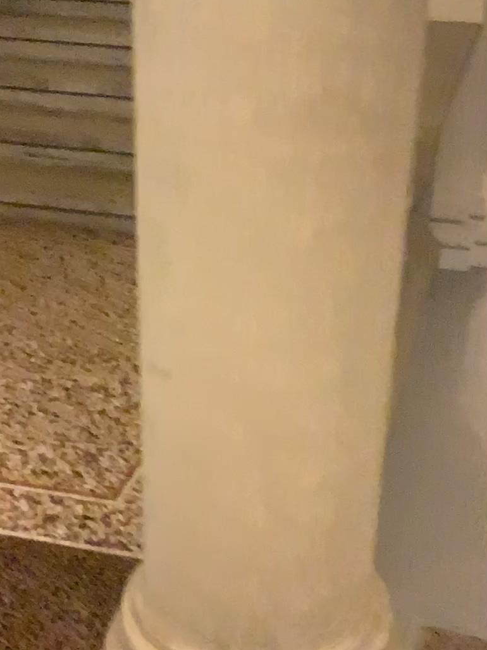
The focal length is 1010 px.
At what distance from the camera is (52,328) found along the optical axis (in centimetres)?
322

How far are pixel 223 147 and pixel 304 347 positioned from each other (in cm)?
28

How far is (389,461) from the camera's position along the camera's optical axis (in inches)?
100

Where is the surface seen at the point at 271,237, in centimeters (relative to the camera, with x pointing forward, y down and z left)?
(128, -11, -3)

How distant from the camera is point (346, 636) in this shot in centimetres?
158

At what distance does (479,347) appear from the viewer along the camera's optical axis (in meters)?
3.13

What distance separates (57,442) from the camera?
8.50 feet

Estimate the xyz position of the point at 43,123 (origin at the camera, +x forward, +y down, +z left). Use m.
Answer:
(4.38, -0.87, 0.87)

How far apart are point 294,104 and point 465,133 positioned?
8.34 ft

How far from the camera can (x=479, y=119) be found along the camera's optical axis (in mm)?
3587

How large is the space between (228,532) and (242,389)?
24cm

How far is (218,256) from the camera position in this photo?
131 centimetres

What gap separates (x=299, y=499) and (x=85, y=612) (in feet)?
2.49

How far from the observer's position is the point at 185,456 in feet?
4.78

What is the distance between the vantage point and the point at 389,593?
2051 millimetres

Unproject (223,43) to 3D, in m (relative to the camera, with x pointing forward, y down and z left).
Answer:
(1.20, -0.34, 0.02)
